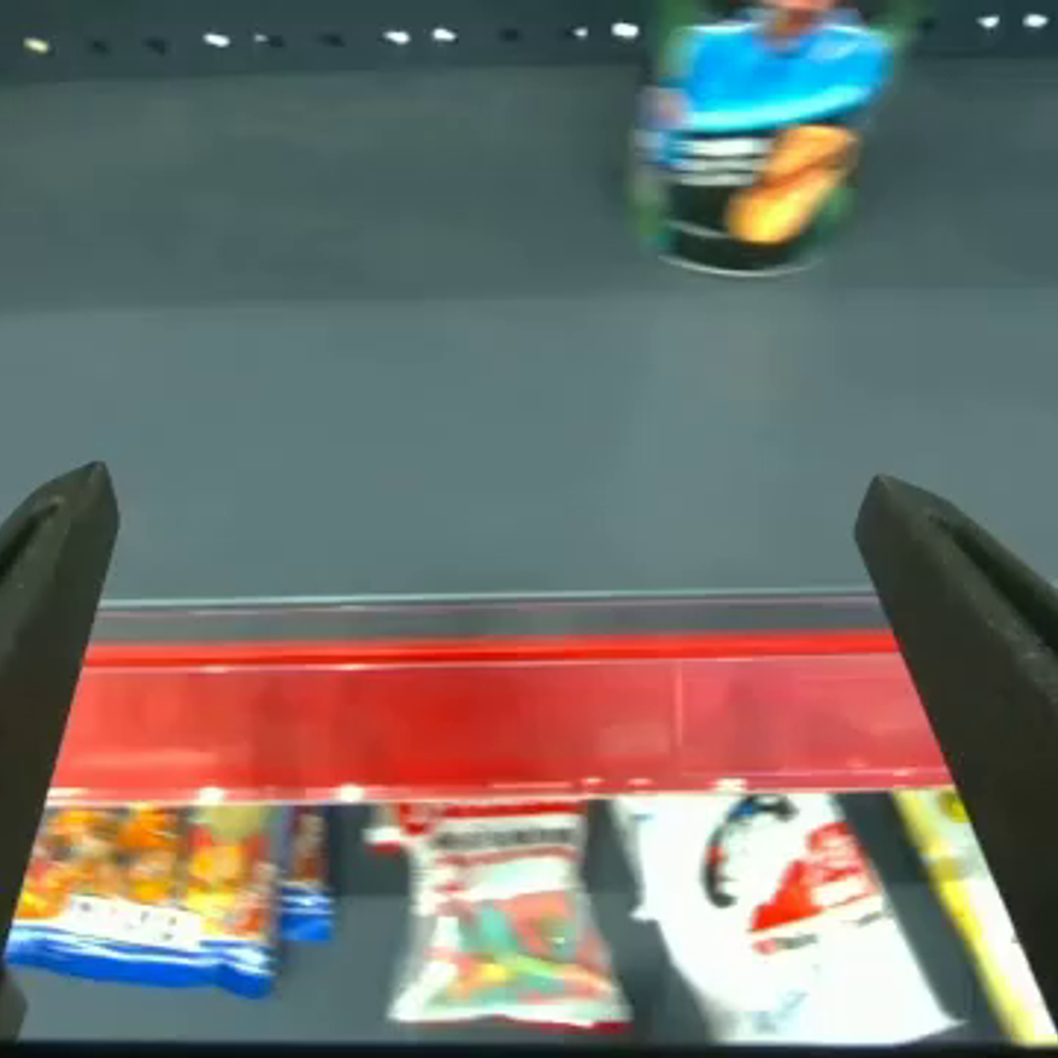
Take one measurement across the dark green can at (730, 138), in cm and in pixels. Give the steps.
Actual span ~ 5.5 cm
Opposite edges: (636, 138), (856, 138)
Apparent span = 856 - 636 = 220 px
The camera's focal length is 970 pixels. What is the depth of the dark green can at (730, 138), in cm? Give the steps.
Depth = focal length * actual span / apparent span = 970 * 5.5 / 220 = 24.2 cm
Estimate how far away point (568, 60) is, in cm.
35.5
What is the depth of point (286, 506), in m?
0.20
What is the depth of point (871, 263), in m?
0.25
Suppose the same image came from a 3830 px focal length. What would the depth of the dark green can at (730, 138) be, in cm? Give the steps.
Depth = focal length * actual span / apparent span = 3830 * 5.5 / 220 = 95.8 cm
